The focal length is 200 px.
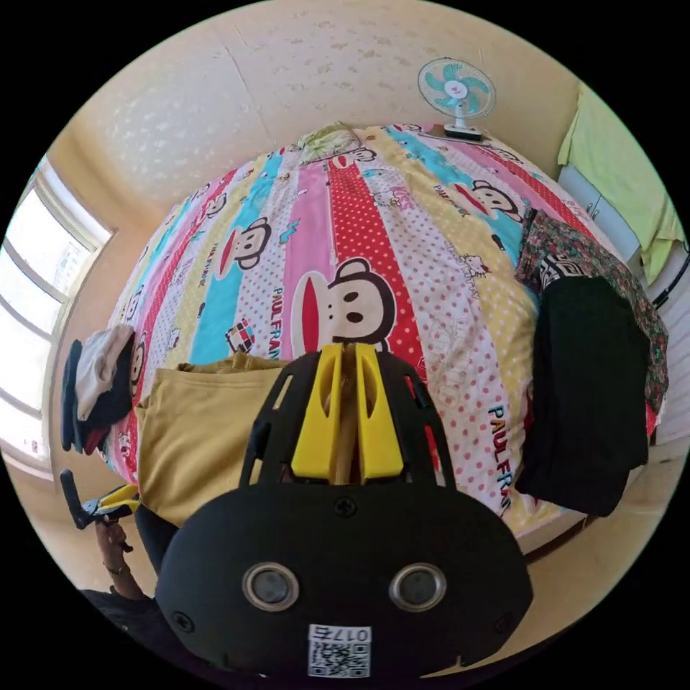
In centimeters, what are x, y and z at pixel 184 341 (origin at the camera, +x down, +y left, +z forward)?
(-2.3, 36.5, 37.3)

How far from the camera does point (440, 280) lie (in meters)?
0.286

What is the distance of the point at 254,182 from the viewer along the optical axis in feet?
2.095

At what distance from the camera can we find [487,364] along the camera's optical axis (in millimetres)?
233

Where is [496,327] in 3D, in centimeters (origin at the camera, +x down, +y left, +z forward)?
(-3.6, -22.3, 24.5)

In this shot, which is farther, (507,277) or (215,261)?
(215,261)

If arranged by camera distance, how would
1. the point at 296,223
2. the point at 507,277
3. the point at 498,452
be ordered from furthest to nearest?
1. the point at 296,223
2. the point at 507,277
3. the point at 498,452

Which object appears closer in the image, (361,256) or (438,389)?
(438,389)

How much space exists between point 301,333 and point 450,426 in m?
0.251

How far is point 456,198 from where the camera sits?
0.350m

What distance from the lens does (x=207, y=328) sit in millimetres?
371

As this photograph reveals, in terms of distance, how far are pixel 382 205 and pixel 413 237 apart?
0.429 feet

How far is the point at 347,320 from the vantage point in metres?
0.301

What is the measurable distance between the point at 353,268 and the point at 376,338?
0.454 feet

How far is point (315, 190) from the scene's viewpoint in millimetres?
480

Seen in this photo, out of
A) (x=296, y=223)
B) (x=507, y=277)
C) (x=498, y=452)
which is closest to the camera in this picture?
(x=498, y=452)

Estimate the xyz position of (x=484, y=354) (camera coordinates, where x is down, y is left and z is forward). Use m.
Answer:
(0.004, -0.193, 0.239)

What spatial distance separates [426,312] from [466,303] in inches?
2.65

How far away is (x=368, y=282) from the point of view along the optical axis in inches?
12.37

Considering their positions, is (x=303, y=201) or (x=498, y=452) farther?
(x=303, y=201)

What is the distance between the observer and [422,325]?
0.272 metres

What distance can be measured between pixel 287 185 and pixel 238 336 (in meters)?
0.587

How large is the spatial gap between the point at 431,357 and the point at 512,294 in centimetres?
18.4
